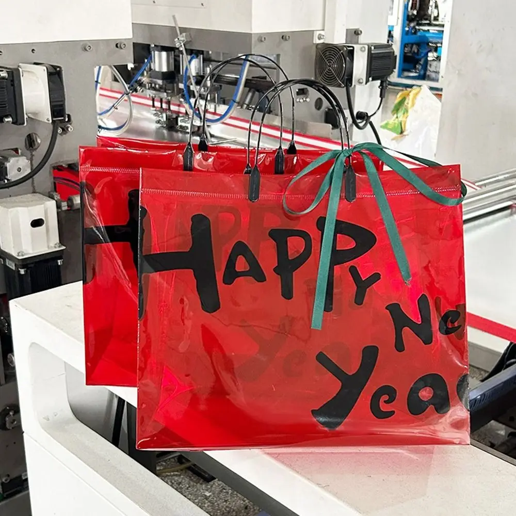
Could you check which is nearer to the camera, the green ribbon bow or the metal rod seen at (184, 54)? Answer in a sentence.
In the comparison between the green ribbon bow and the metal rod seen at (184, 54), the closer to the camera is the green ribbon bow.

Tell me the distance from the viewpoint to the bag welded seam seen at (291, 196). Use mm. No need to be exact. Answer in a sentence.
From where the picture was taken, the bag welded seam seen at (291, 196) is about 972 mm away.

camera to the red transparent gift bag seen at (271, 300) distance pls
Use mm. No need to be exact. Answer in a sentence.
The camera sees the red transparent gift bag seen at (271, 300) at a depth of 980 mm.

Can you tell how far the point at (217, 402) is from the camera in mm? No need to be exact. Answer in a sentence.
The point at (217, 402) appears at a camera distance of 985 mm.

